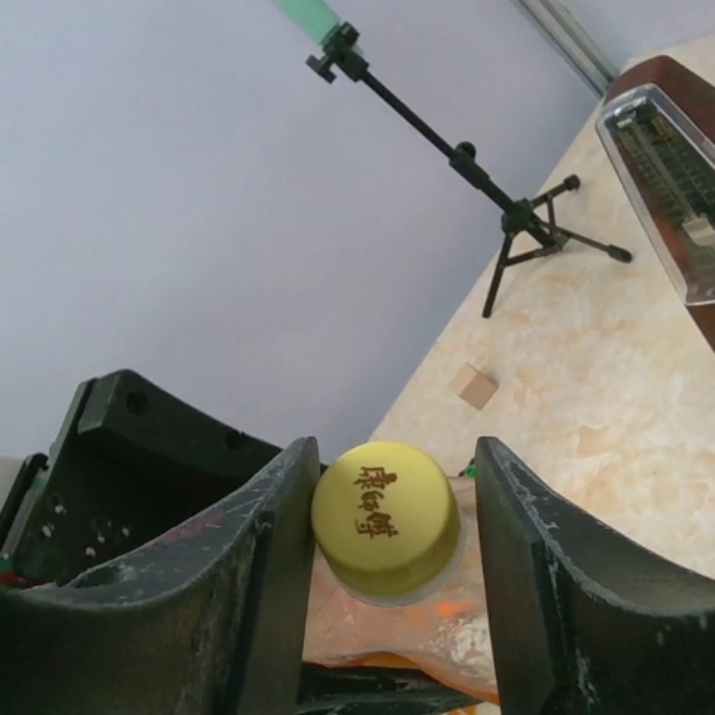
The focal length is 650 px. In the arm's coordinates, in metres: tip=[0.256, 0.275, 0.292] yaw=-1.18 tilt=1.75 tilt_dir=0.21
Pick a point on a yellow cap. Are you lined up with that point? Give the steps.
Yellow cap: at (385, 516)
Spot straight below the gripper: right of the picture
Error right in the picture ≈ 0.001 m
Error up in the picture ≈ -0.023 m
Picture right, in the arm's axes = (cos(yaw), sin(yaw)) = (cos(-1.18), sin(-1.18)) = (0.381, -0.925)
Picture up, in the arm's axes = (-sin(yaw), cos(yaw)) = (0.925, 0.381)
Move = error right * picture right + error up * picture up = 0.001 * (0.381, -0.925) + (-0.023) * (0.925, 0.381) = (-0.021, -0.010) m
Goal = tip + move = (0.256, 0.275) + (-0.021, -0.010) = (0.235, 0.265) m
Distance to move = sqrt((-0.021)^2 + (-0.010)^2) = 0.023 m
Lined up (within 0.02 m)? 0.023 >= 0.02, so no
